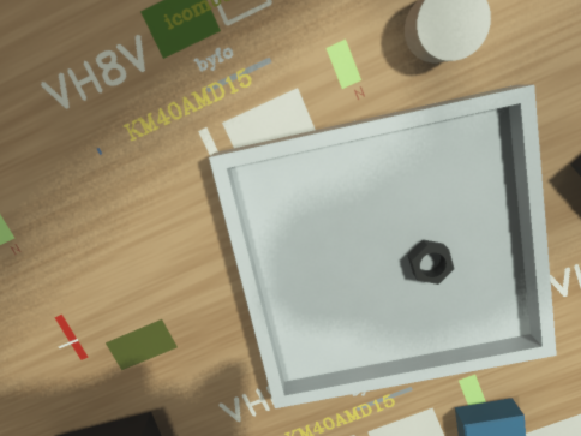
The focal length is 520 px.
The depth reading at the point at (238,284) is 229 mm.
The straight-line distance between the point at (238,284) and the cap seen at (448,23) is 133 mm.
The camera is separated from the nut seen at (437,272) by 220 mm.
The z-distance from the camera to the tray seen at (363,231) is 220 mm.
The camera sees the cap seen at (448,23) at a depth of 183 mm.
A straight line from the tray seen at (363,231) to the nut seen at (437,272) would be 36 mm long.
